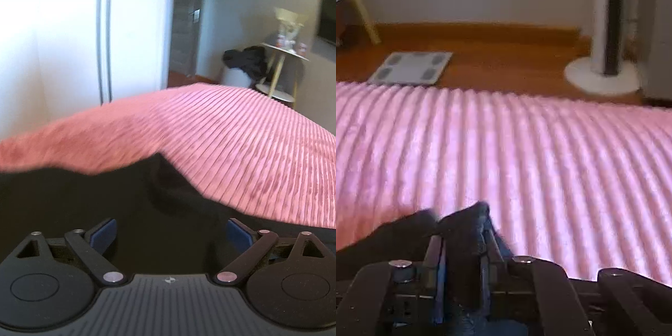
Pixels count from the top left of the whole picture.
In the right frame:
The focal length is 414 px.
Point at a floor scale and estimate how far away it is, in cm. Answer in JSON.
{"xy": [411, 69], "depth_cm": 164.2}
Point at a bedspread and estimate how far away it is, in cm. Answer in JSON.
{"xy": [623, 164], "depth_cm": 27.0}
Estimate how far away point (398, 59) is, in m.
1.727
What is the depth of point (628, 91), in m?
1.383
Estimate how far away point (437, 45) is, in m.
1.794
